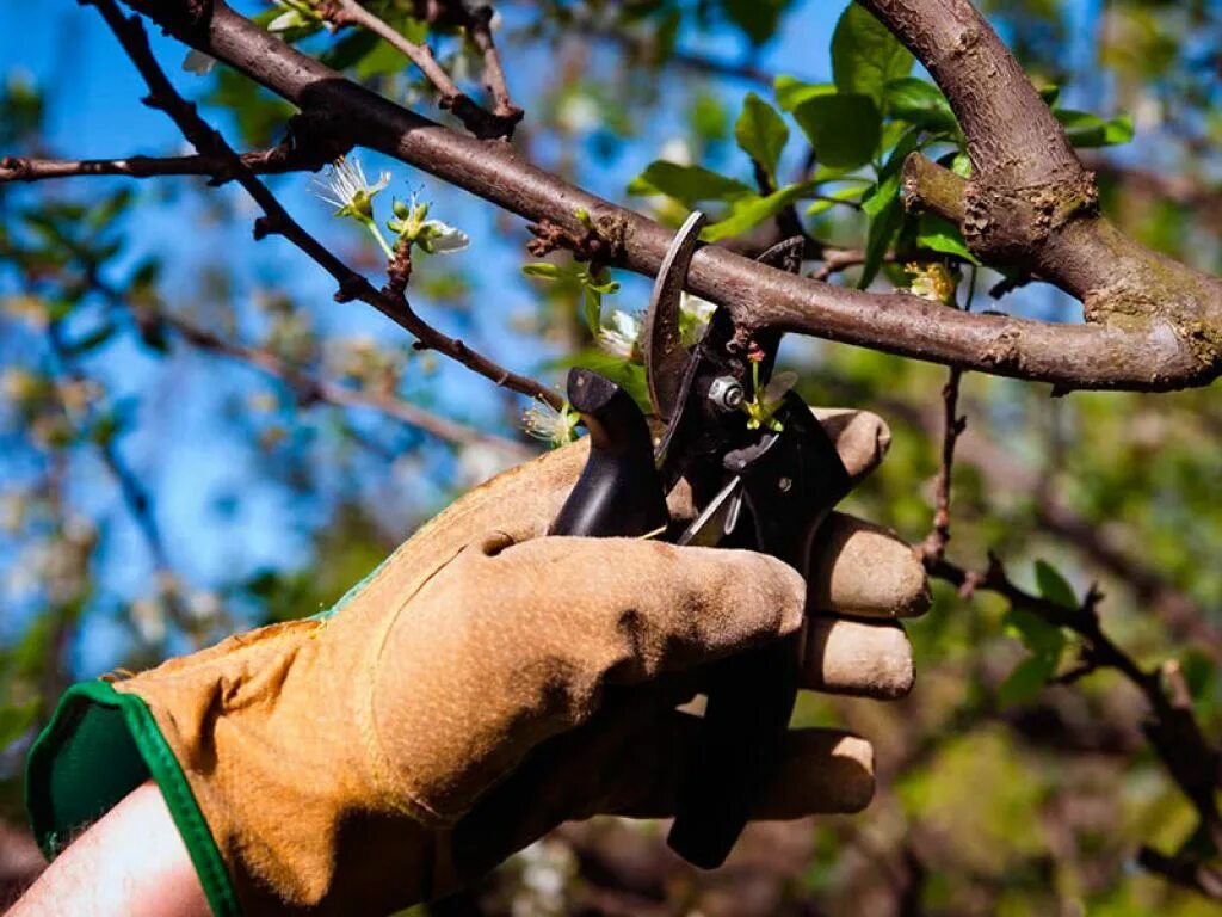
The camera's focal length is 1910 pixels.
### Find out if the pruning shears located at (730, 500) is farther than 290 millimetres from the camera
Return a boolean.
True

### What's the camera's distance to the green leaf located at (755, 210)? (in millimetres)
616 millimetres

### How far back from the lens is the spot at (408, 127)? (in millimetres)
585 millimetres

